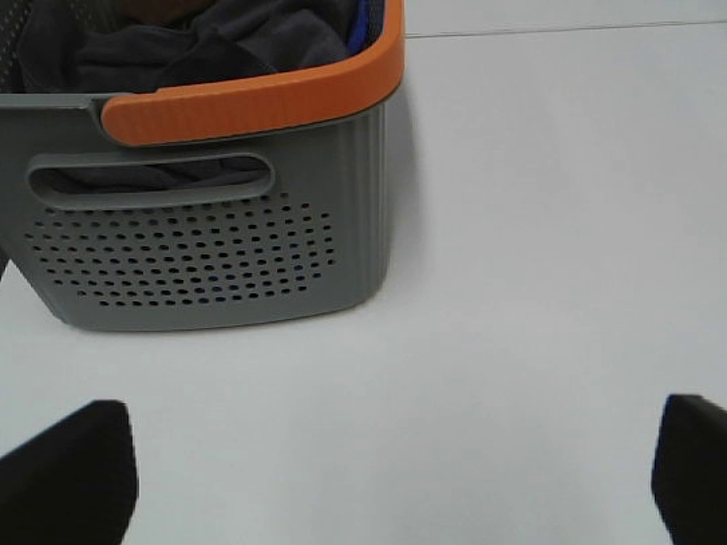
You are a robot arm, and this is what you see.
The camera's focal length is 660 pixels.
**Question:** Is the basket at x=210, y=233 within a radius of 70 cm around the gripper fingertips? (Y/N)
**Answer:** Y

